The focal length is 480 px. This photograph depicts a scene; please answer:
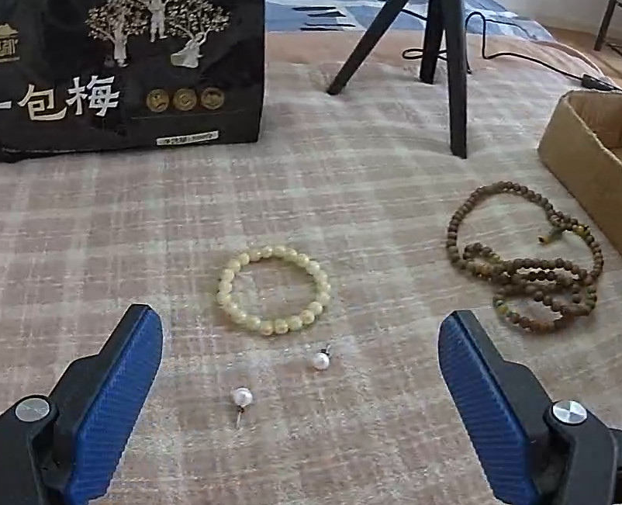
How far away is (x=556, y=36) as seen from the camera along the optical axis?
171.8 centimetres

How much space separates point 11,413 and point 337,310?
0.20m

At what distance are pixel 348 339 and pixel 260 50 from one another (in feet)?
0.66

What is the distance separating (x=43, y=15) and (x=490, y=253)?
33.9 centimetres

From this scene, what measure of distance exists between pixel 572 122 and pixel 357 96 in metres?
0.20

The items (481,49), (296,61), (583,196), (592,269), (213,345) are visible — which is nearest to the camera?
(213,345)

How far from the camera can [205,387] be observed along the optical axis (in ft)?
0.71

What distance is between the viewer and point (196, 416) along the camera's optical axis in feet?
0.68

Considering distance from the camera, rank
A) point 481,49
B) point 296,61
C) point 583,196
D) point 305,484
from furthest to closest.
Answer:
point 481,49
point 296,61
point 583,196
point 305,484

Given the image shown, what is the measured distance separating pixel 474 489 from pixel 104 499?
16.2 cm

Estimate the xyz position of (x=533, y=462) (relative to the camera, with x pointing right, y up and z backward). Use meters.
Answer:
(0.037, -0.036, -0.068)

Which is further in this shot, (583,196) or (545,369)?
(583,196)

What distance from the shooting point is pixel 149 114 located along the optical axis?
317 mm

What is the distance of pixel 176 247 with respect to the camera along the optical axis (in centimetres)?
27.5

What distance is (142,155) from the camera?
13.07 inches

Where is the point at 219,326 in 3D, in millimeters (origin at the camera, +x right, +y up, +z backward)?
(-47, -39, -244)

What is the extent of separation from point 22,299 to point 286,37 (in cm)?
41.0

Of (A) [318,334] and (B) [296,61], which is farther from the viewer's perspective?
(B) [296,61]

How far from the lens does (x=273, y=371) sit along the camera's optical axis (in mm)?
229

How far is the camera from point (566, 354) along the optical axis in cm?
24.7

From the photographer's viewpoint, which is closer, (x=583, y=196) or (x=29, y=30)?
(x=29, y=30)

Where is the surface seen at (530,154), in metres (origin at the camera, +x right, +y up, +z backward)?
(0.199, 0.083, -0.394)

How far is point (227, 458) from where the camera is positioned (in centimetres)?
19.5
